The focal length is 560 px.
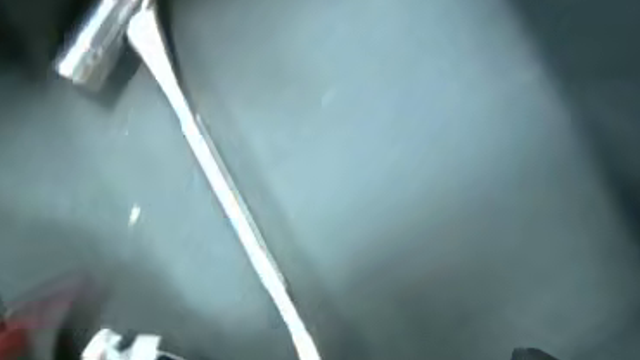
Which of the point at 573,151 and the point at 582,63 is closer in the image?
the point at 582,63

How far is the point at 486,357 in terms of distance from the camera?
0.630ft

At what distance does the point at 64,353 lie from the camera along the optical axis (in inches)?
6.42

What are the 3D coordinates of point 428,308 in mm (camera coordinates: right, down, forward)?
(33, 41, 186)

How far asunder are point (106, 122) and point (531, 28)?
12.5 cm

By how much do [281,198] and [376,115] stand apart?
0.125 ft

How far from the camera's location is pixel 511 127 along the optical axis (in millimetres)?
181

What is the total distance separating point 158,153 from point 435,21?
91mm

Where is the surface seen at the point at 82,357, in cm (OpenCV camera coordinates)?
(-7.3, 5.5, 16.5)

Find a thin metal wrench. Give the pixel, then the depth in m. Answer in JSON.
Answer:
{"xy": [225, 194], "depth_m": 0.166}

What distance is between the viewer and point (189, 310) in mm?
174

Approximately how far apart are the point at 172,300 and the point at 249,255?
0.093 feet

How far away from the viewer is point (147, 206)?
0.166 meters

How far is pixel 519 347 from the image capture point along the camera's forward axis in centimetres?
19.3

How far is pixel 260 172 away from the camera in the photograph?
170 millimetres

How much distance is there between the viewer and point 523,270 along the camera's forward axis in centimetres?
18.9
